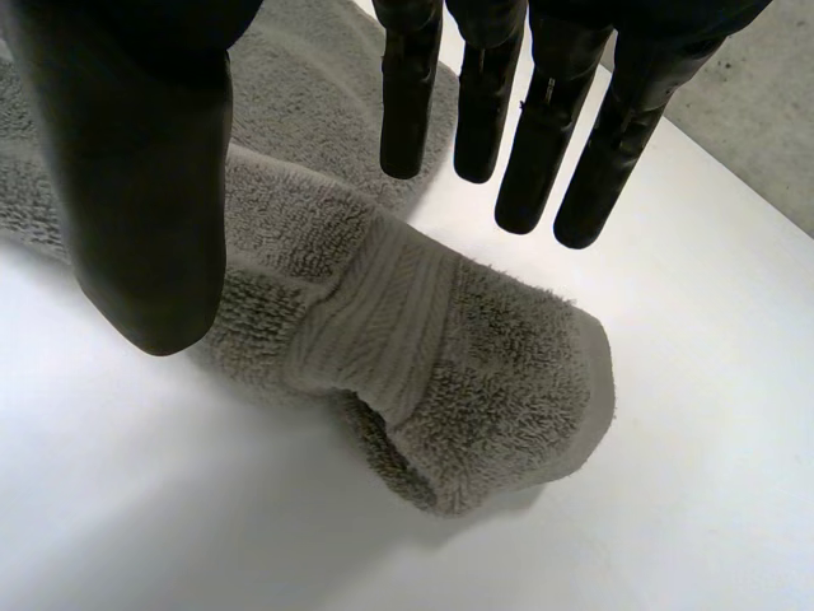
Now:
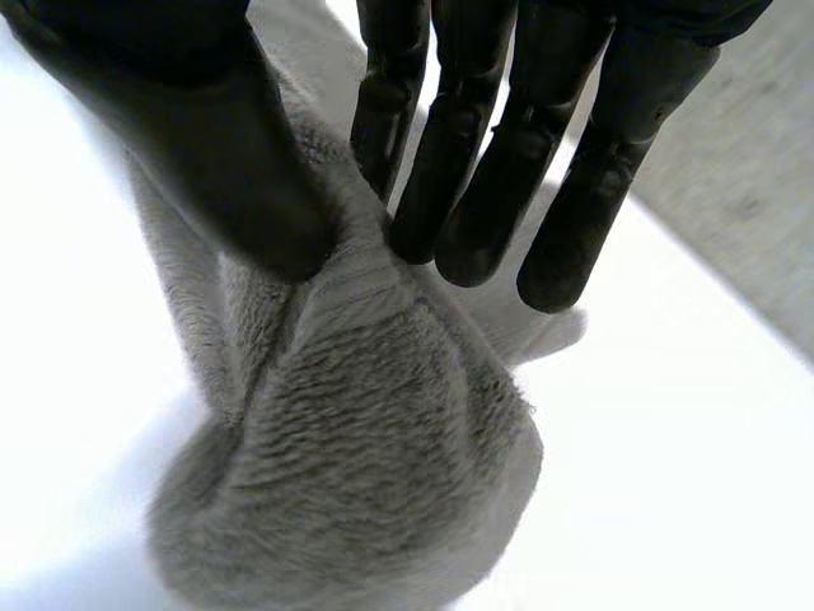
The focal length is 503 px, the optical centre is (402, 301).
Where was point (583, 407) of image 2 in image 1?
[582, 271]
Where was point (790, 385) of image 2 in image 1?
[763, 235]
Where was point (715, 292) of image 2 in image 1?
[695, 158]
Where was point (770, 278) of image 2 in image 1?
[745, 138]
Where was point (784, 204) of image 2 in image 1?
[758, 62]
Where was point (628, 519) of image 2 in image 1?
[626, 353]
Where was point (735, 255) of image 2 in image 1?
[713, 119]
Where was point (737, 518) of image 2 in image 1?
[713, 345]
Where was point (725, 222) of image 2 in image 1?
[703, 87]
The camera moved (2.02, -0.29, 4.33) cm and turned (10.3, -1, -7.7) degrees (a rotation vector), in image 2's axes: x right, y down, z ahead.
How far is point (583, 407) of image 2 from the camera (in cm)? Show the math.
In image 1: (582, 271)
Lens distortion: small
Corrected for the turn = (582, 271) rotated by (-10.3, 1, 7.7) degrees = (590, 387)
Parallax in y = 387 - 407 = -20 px
Pixels from centre = 387 - 301 = 86 px
Depth = (focal length · move down - pixels from centre · move ahead) / parallax = (503 · (-0.29) - 86 · 4.33) / (-20) = (-145.87 - 372.38) / (-20) = -518.25 / (-20) = 25.9 cm
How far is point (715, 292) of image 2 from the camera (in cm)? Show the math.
In image 1: (695, 158)
Lens distortion: small
Corrected for the turn = (695, 158) rotated by (-10.3, 1, 7.7) degrees = (709, 291)
Parallax in x = 709 - 715 = -6 px, too small to triangulate
Depth ≈ 52.7 cm
